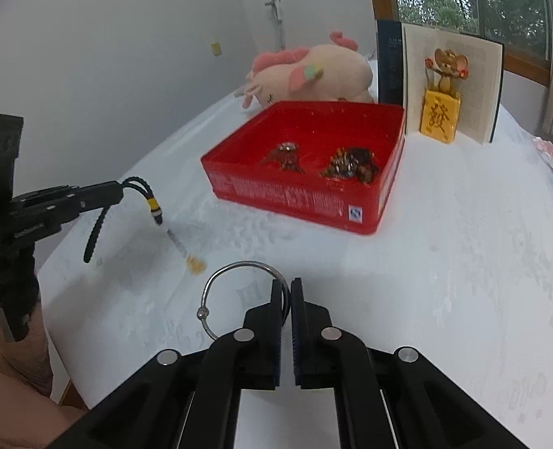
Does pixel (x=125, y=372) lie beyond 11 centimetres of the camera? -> yes
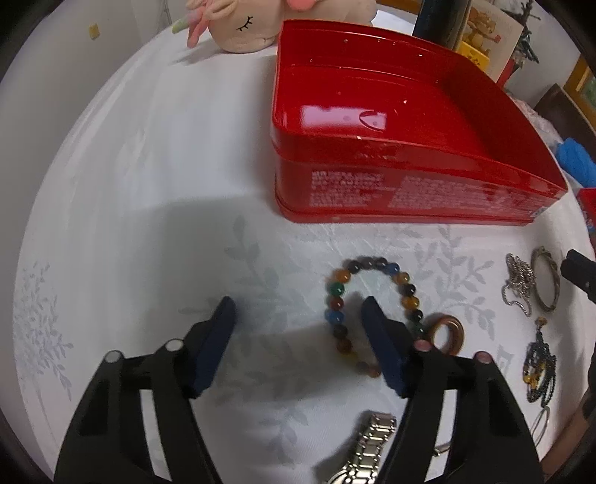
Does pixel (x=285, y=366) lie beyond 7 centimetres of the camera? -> yes
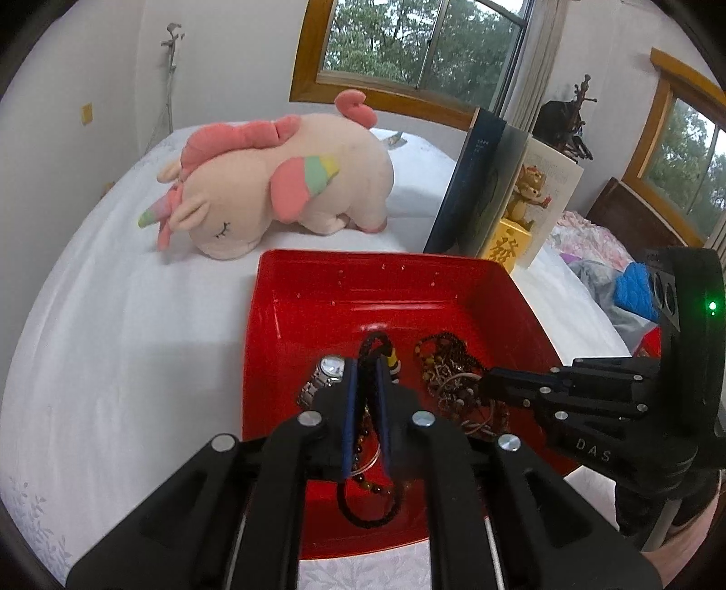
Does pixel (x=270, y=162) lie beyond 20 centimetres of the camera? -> yes
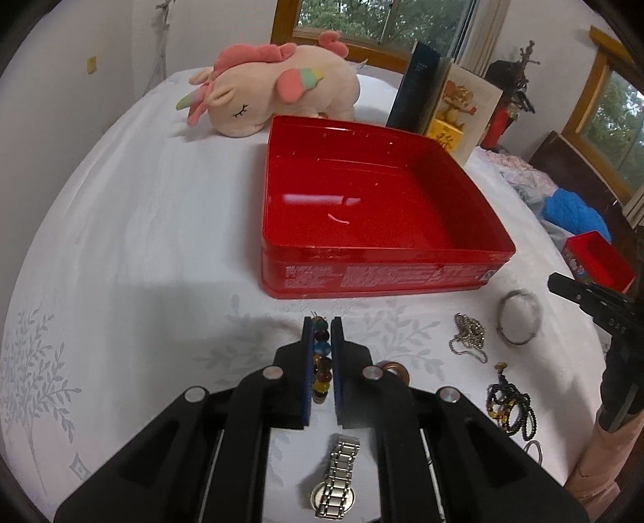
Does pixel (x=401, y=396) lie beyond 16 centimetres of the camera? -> no
